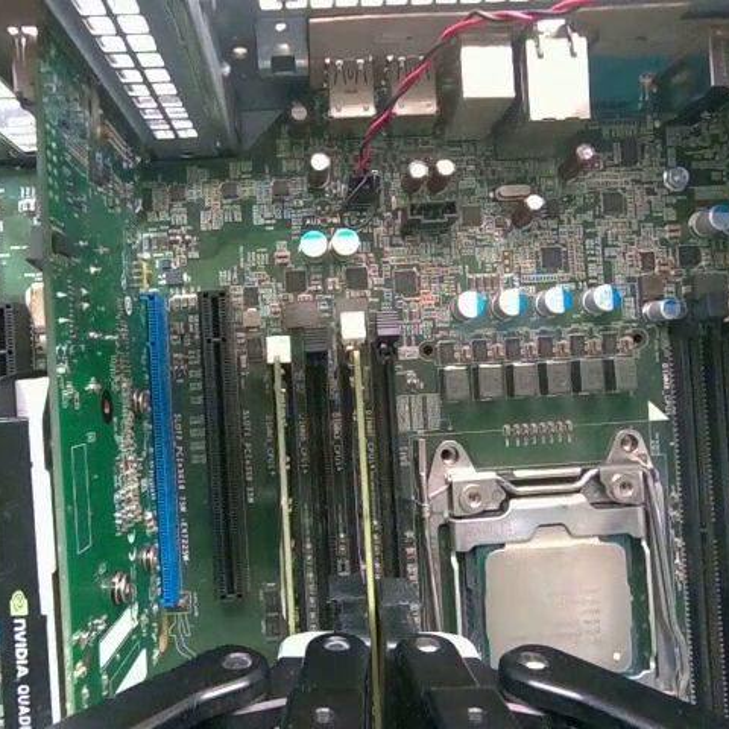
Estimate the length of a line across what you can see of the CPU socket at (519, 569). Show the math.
Real size: about 7.6 cm
Edges: (428, 576), (672, 559)
Size in pixels = sqrt((672 - 428)^2 + (576 - 559)^2) = 245 px
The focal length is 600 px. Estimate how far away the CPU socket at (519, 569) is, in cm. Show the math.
Distance from the camera = focal length * real size / size in pixels = 600 * 7.6 / 245 = 18.6 cm
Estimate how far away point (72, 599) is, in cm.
11.2
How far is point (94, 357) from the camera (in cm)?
13.0
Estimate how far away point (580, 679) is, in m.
0.10
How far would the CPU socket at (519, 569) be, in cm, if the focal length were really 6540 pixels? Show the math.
Distance from the camera = focal length * real size / size in pixels = 6540 * 7.6 / 245 = 202.9 cm
